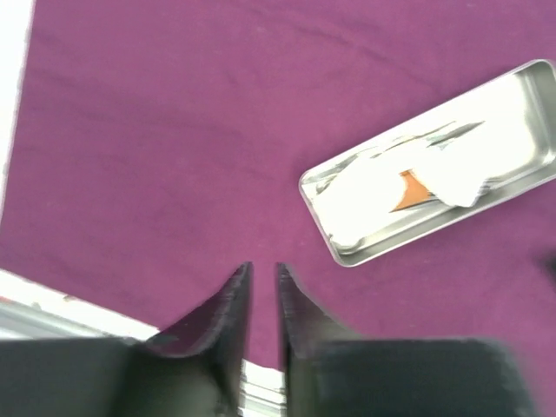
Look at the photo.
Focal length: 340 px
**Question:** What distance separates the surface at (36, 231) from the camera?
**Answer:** Roughly 31.8 cm.

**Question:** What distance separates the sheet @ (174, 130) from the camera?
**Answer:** Roughly 29.0 cm.

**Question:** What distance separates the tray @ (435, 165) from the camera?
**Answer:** Roughly 27.5 cm.

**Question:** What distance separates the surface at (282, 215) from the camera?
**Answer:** Roughly 30.0 cm.

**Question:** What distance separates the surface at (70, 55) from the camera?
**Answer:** Roughly 28.2 cm.

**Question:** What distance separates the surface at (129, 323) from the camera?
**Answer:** Roughly 33.5 cm.

